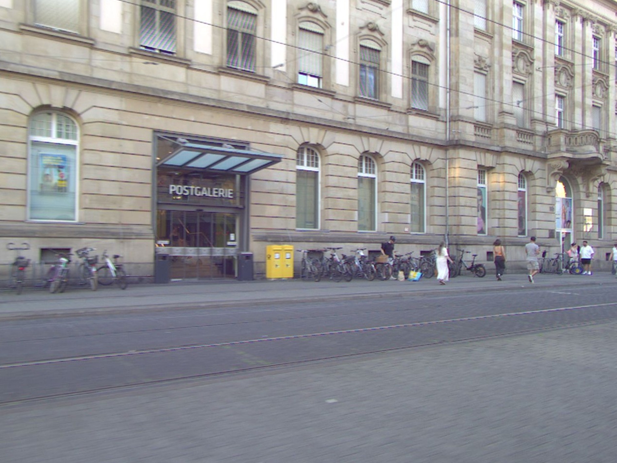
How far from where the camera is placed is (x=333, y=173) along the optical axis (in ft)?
69.8

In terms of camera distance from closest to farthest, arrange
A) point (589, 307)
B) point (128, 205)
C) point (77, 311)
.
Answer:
point (77, 311) < point (589, 307) < point (128, 205)

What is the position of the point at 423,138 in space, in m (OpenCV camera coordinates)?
(5.52, -4.31, 24.32)

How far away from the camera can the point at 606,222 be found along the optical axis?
111 ft

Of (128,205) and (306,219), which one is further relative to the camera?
(306,219)

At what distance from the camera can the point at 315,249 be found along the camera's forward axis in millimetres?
20616

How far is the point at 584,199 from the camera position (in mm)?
32229

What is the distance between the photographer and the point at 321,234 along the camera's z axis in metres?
20.5

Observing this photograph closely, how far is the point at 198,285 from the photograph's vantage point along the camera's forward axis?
14553 millimetres

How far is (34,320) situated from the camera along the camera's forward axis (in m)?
8.18

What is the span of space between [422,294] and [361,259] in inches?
223

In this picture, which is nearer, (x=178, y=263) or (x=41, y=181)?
(x=41, y=181)

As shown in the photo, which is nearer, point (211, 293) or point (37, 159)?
point (211, 293)

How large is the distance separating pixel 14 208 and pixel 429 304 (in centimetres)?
1204

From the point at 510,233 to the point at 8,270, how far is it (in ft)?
78.8

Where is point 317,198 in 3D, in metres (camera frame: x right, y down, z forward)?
(0.33, -1.39, 21.23)

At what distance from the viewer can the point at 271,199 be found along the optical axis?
19.2m

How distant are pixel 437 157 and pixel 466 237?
163 inches

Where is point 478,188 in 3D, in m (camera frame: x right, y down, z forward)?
(9.00, -2.20, 27.14)

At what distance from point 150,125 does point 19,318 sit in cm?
961

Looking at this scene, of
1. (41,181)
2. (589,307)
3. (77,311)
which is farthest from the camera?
(41,181)

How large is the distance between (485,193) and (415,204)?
4402 mm

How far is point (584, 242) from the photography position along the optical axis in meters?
31.6
